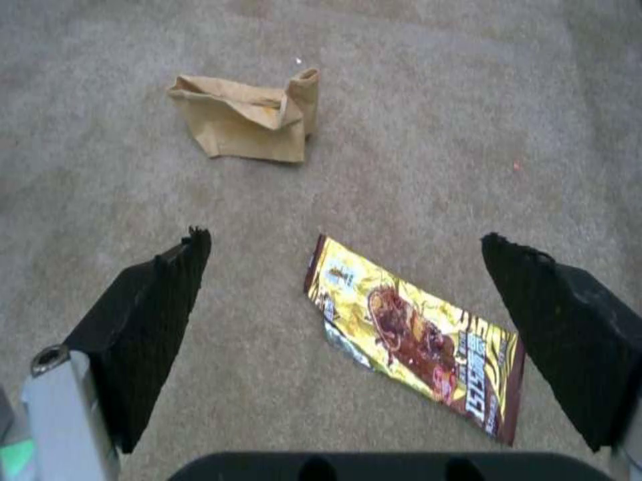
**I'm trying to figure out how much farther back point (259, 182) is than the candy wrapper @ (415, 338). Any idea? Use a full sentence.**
In this image, point (259, 182) is behind the candy wrapper @ (415, 338) by roughly 94mm.

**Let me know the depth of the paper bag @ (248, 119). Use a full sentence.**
The depth of the paper bag @ (248, 119) is 384mm.

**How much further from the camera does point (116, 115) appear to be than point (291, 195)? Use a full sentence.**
The distance from the camera to point (116, 115) exceeds that to point (291, 195) by 63mm.

